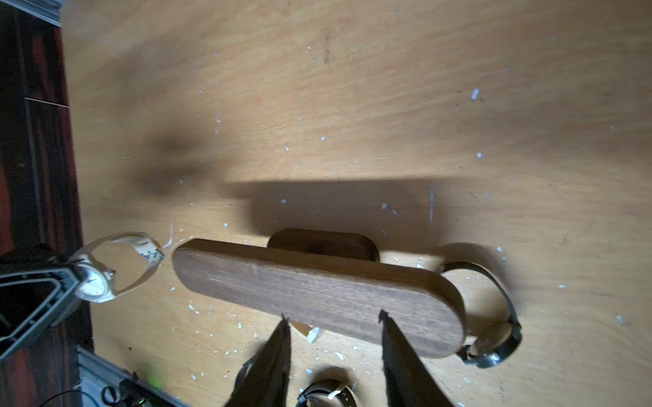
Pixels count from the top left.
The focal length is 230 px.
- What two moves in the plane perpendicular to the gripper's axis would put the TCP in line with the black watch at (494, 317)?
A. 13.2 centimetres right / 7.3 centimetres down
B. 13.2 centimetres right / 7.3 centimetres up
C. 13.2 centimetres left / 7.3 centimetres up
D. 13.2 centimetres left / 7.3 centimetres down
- A
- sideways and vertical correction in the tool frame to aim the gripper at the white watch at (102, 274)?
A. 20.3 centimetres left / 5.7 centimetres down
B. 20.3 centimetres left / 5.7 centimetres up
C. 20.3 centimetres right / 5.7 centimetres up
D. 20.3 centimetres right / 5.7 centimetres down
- A
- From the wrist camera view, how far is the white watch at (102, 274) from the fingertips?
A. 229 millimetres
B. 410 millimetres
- A
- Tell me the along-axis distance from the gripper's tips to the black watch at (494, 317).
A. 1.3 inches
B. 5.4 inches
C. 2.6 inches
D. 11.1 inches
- C
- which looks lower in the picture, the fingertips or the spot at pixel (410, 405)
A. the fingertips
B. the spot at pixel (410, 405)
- B
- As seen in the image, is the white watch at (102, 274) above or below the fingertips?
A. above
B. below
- A
